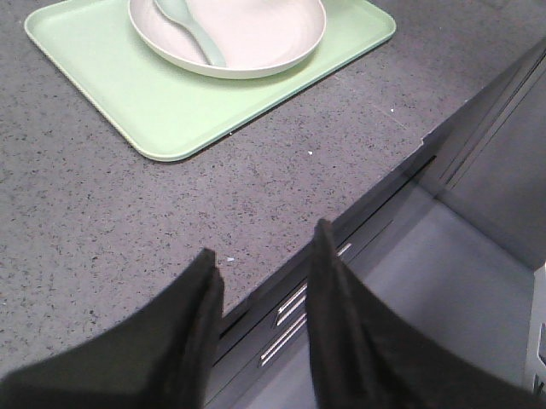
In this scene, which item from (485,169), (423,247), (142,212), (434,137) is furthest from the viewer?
(423,247)

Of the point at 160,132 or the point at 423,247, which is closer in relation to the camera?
the point at 160,132

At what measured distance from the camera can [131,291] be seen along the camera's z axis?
308 millimetres

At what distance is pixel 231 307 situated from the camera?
1.017 ft

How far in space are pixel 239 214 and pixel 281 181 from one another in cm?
5.4

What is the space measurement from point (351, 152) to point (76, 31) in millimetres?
332

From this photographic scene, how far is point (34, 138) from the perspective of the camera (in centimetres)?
37.9

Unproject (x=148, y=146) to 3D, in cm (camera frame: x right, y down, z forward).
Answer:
(-11.4, -3.5, 38.3)

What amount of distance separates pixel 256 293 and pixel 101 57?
11.90 inches

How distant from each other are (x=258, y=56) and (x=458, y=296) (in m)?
0.962

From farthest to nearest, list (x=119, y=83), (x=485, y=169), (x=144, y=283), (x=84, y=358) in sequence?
(x=485, y=169)
(x=119, y=83)
(x=144, y=283)
(x=84, y=358)

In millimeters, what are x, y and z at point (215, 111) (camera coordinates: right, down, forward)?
(-59, -75, 421)

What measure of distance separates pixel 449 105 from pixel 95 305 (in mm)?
409

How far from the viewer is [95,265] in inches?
12.48

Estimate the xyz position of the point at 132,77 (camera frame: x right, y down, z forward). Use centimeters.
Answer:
(-14.6, -11.2, 43.5)

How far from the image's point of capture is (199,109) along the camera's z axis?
0.420m

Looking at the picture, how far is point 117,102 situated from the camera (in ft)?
1.353

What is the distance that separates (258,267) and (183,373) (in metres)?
0.252

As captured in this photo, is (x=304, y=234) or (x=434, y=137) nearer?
(x=304, y=234)

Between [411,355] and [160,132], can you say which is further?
[160,132]

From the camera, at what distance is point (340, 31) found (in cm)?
53.0

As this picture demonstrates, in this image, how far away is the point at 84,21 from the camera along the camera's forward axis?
0.480m

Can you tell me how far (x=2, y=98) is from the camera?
0.402 metres
